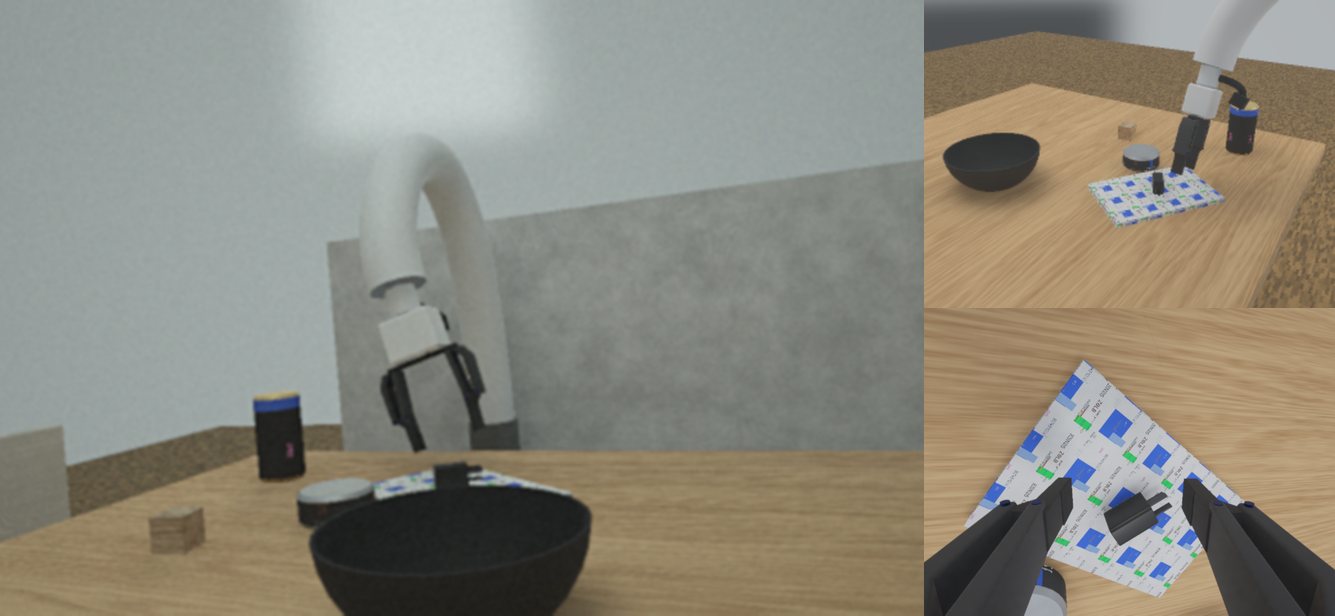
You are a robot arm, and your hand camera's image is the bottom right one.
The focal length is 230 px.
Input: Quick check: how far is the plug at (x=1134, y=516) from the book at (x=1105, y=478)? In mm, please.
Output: 42
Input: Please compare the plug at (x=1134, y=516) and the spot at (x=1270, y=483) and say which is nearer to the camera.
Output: plug at (x=1134, y=516)
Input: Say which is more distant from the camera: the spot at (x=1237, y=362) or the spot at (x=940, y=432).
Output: spot at (x=1237, y=362)
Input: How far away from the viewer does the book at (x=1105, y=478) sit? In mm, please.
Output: 200
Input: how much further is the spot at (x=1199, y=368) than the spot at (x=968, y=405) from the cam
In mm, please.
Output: 41
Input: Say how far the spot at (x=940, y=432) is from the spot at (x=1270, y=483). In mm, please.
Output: 335
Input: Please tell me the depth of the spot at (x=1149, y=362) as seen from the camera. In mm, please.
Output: 185
